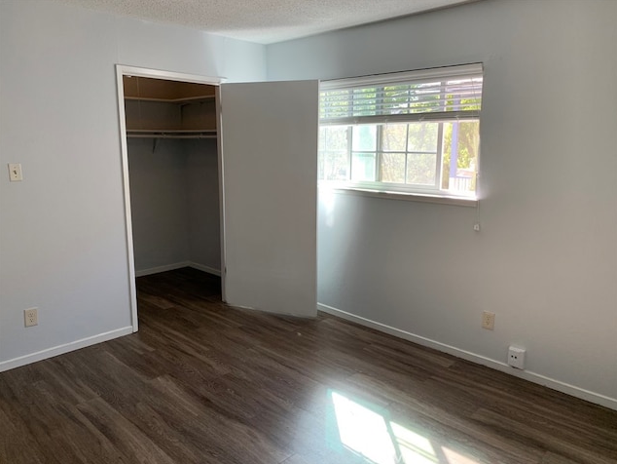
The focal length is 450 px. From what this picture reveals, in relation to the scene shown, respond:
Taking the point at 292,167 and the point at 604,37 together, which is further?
the point at 292,167

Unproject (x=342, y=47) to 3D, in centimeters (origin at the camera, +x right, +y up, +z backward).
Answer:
(26, 145, -357)

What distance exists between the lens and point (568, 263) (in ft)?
8.54

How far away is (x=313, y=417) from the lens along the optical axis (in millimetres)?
2449

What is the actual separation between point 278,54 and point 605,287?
3.12 meters

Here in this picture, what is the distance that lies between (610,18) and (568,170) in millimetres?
780

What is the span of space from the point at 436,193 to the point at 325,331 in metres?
1.35

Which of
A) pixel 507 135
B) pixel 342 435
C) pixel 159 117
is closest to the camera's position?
pixel 342 435

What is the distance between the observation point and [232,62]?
395 centimetres

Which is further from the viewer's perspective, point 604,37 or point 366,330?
point 366,330

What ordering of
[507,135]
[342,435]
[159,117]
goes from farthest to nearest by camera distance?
[159,117]
[507,135]
[342,435]

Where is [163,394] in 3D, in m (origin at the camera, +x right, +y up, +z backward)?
(-0.86, -0.96, -2.68)

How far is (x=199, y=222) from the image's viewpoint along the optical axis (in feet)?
17.2

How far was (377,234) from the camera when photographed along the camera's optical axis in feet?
11.5

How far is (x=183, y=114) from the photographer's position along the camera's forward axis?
510 centimetres

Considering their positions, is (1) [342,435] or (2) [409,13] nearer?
(1) [342,435]

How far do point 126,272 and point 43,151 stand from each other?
3.41 feet

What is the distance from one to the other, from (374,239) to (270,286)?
1.03 meters

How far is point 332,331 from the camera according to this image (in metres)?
3.56

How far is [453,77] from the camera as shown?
2.97 meters

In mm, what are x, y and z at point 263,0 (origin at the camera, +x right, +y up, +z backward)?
(-280, 1429, -2813)

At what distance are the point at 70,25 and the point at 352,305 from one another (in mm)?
2860

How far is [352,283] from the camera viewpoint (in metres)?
3.75
